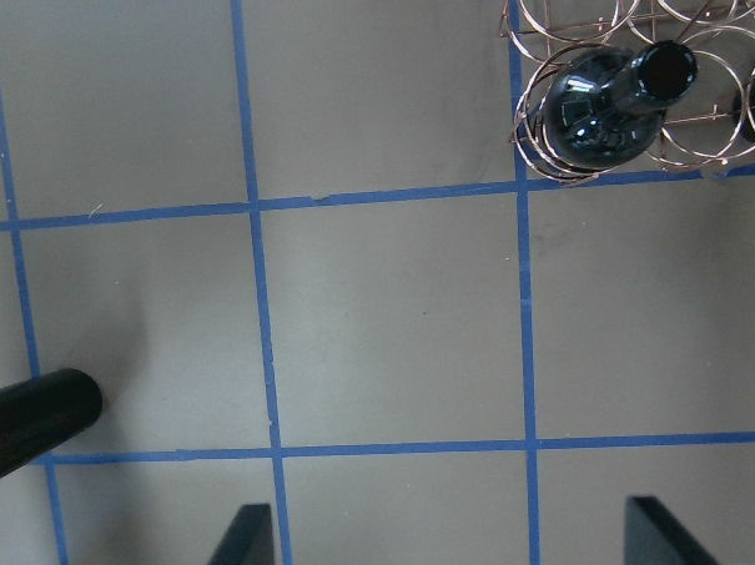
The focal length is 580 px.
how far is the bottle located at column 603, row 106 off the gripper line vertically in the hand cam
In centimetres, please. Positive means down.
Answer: -15.0
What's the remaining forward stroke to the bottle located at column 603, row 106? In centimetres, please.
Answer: 17.2
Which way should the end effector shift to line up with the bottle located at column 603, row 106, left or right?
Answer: right
